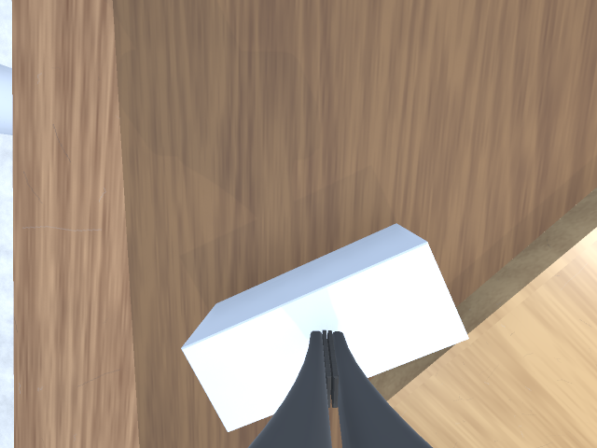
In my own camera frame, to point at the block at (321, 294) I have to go up.
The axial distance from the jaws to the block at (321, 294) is 0.5 cm.
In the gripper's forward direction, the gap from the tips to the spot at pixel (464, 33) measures 6.0 cm.
